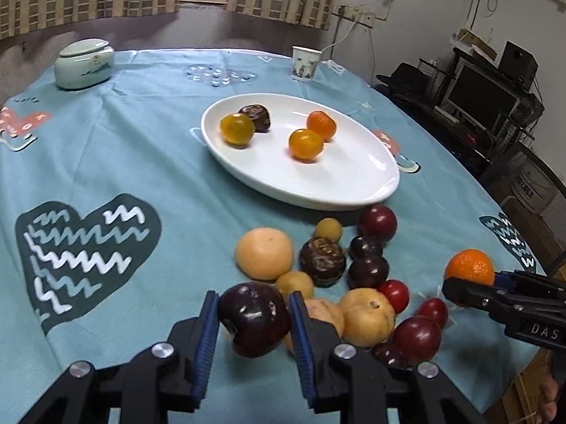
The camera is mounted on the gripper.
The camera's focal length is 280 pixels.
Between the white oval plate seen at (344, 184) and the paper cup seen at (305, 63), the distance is 0.42 metres.
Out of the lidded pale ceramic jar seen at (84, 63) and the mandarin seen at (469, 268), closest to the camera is the mandarin.
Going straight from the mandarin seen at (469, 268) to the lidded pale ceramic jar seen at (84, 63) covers 0.63 metres.
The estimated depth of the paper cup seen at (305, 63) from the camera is 0.57 metres.
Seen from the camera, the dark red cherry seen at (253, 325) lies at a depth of 0.10 metres.
